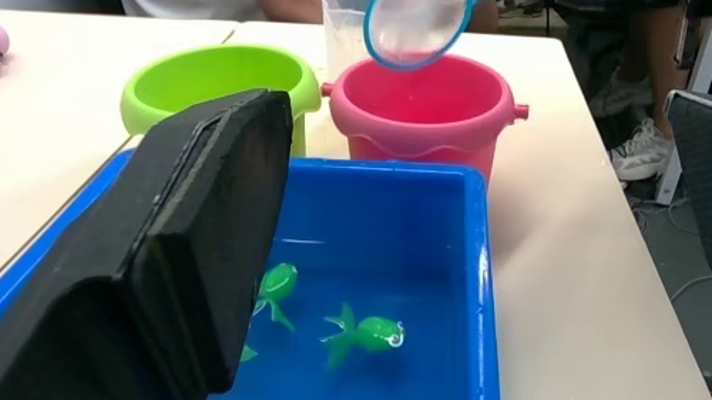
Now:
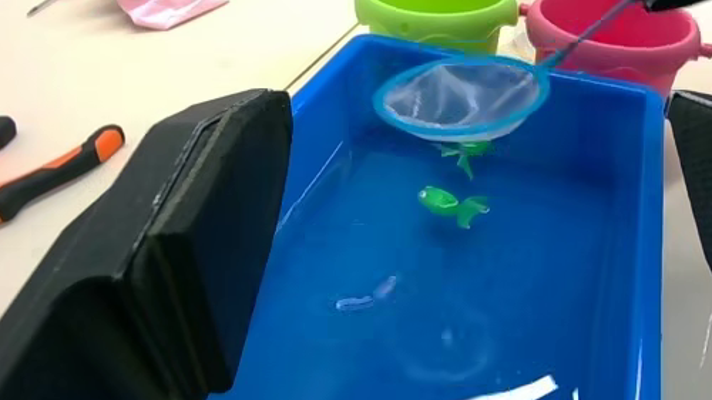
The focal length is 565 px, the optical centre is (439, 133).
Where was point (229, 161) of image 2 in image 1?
on the gripper
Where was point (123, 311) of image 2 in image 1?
on the gripper
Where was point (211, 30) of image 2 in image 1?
out of view
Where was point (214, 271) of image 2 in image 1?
on the gripper
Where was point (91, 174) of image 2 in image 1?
out of view
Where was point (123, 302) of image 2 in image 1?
on the gripper
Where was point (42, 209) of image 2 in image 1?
out of view
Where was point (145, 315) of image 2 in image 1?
on the gripper
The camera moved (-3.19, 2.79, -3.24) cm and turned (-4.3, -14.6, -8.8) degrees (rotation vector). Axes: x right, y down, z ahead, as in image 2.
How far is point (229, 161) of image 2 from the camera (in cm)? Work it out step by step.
In image 1: it moves with the camera, so can't triangulate
Estimated depth ≈ 6.8 cm
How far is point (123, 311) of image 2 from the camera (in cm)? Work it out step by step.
In image 1: it moves with the camera, so can't triangulate
Estimated depth ≈ 5.5 cm
